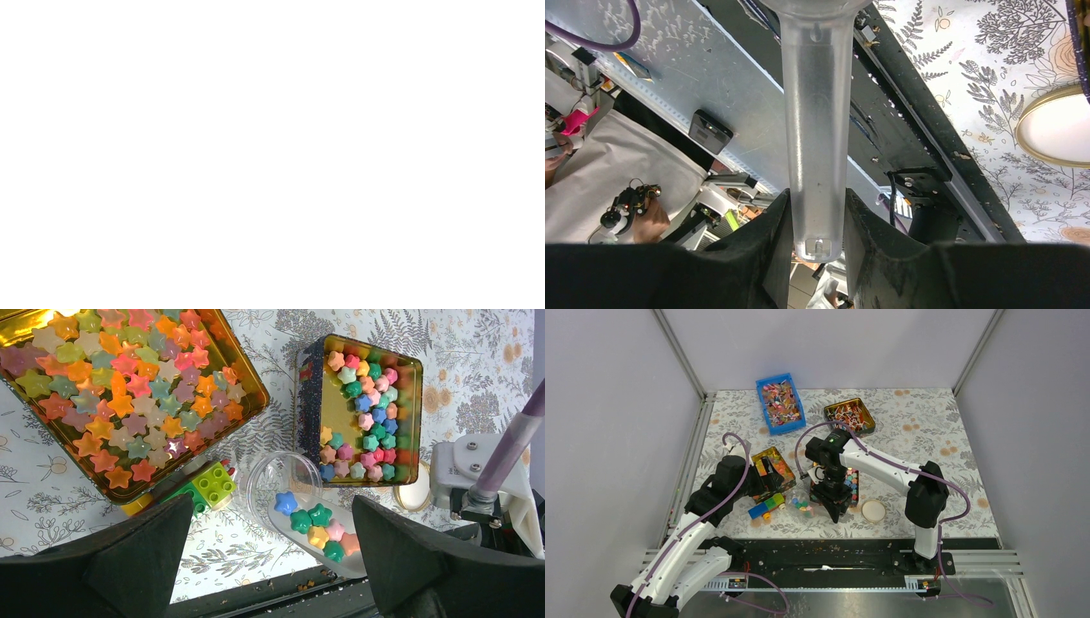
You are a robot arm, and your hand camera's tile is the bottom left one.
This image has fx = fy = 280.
### Figure out the distance from the fingertips to the translucent scoop at column 347, row 560. [cm] Answer in a sentence.
It measures 14.2 centimetres.

### Figure out the distance from the fingertips to the dark-walled tin at column 307, row 406. [cm] Answer in a sentence.
It measures 19.4 centimetres.

